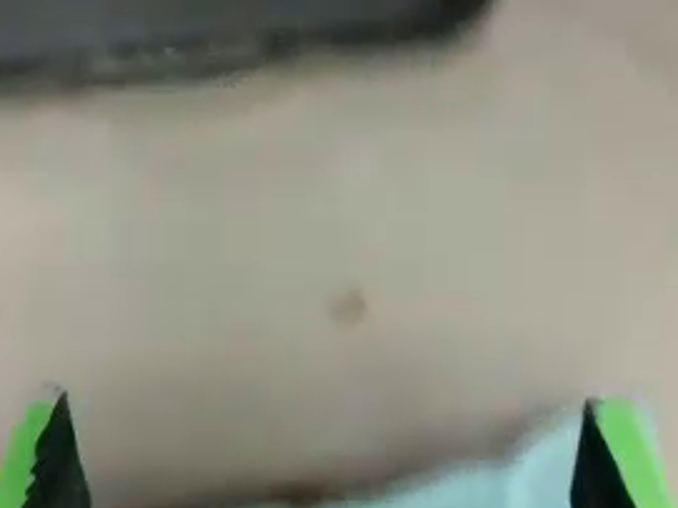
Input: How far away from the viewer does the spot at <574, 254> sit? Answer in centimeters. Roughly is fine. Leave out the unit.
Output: 39
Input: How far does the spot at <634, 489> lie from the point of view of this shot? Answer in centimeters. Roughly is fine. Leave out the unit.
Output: 11
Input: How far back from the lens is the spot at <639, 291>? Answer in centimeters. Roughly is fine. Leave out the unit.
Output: 39
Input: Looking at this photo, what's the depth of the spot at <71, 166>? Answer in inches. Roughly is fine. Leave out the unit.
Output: 14
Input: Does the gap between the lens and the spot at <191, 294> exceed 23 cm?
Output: yes
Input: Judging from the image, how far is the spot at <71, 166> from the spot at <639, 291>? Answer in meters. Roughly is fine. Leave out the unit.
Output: 0.25
